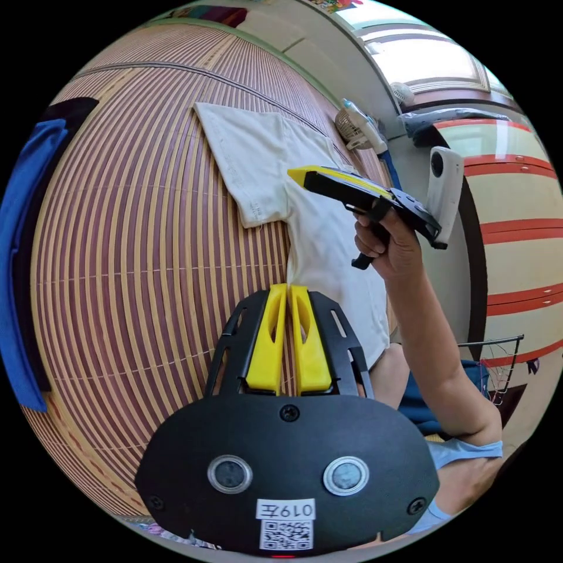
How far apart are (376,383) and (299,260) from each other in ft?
2.405

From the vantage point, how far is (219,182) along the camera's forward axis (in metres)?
0.179

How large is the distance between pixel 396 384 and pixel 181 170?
98.4 cm

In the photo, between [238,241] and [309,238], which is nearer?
[238,241]

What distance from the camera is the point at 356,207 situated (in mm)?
174

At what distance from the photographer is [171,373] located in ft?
0.417

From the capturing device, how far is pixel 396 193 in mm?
169

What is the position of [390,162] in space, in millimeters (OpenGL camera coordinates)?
(1255, 1453, -1377)

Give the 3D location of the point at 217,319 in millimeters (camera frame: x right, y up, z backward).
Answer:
(-73, -36, -171)

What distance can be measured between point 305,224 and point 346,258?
169mm

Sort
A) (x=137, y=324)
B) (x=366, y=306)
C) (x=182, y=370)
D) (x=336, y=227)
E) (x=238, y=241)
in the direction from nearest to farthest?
(x=137, y=324) → (x=182, y=370) → (x=238, y=241) → (x=336, y=227) → (x=366, y=306)

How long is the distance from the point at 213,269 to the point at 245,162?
165mm

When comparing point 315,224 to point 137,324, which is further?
point 315,224

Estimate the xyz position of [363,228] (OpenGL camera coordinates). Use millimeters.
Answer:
(112, 82, -211)

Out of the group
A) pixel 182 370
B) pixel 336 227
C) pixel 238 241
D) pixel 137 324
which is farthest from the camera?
pixel 336 227

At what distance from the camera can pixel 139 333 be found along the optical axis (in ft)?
0.367

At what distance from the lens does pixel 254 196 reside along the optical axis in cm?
20.0

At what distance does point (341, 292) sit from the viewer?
0.369 metres

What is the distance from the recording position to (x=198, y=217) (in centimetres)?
16.0

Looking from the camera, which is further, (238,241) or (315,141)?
(315,141)

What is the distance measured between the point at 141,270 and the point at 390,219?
26.3 centimetres

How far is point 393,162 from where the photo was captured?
1.437 m

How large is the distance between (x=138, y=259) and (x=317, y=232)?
0.916 feet
